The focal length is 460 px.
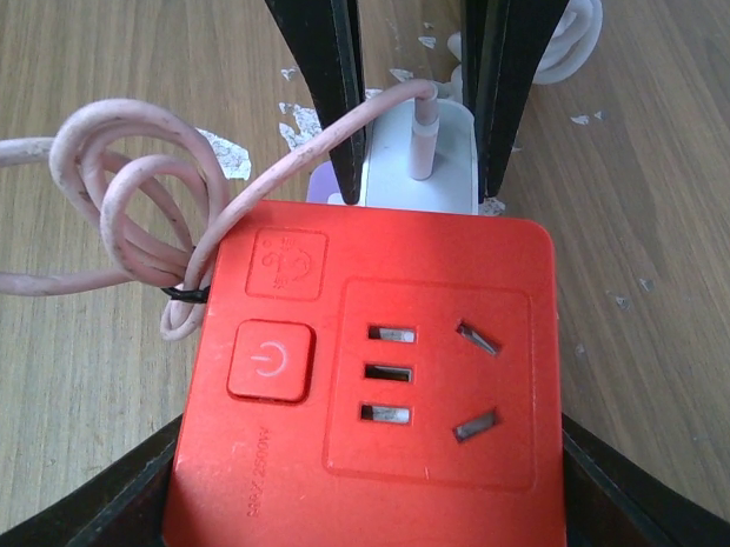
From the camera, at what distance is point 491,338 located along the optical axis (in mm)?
74

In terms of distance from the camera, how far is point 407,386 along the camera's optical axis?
72 millimetres

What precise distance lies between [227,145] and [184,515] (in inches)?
6.35

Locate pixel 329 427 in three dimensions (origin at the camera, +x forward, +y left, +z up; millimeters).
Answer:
(70, 5, -24)

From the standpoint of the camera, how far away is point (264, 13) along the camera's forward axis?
0.745 ft

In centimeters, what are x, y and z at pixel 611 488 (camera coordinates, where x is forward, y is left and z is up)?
(6.2, -3.3, -2.9)

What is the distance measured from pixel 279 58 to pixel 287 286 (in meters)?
0.176

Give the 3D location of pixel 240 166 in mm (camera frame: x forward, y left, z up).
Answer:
(193, 52, 45)

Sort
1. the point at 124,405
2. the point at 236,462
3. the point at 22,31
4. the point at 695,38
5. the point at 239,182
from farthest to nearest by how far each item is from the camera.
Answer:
the point at 695,38, the point at 22,31, the point at 239,182, the point at 124,405, the point at 236,462

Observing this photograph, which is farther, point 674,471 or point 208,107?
point 208,107

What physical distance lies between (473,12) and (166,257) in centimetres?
9.9

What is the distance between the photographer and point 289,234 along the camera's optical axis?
81 mm

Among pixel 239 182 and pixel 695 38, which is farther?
pixel 695 38

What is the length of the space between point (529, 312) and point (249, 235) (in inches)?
1.95

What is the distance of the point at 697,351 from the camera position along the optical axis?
179 mm

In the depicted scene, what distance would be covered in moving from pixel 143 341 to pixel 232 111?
0.349ft

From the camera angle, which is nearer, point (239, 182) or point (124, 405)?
point (124, 405)

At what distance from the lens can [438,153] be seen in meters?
0.113

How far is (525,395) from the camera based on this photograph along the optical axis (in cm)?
7.1

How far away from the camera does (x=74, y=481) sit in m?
0.144

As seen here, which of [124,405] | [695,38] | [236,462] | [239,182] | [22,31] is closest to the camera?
[236,462]

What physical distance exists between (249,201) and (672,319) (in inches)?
7.08

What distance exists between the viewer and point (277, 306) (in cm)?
7.7
